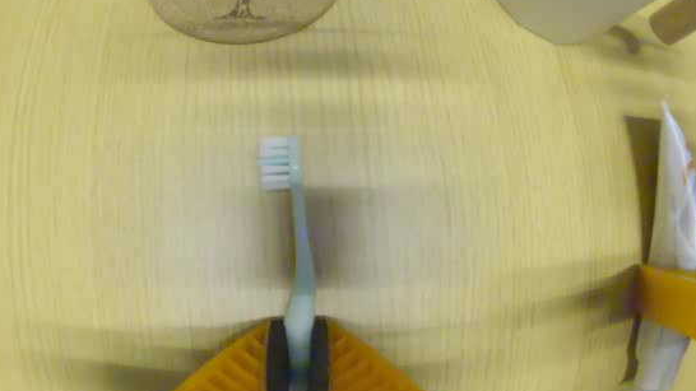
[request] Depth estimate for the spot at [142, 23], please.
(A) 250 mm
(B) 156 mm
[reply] B
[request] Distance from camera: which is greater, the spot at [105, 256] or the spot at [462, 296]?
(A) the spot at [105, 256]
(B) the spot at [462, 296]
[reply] B
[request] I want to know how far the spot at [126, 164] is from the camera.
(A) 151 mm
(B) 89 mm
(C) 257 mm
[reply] A
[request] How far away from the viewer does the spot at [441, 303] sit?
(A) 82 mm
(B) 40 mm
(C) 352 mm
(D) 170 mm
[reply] D
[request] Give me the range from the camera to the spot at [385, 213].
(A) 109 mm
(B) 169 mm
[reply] B
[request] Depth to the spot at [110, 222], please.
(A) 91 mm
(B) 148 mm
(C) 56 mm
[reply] B
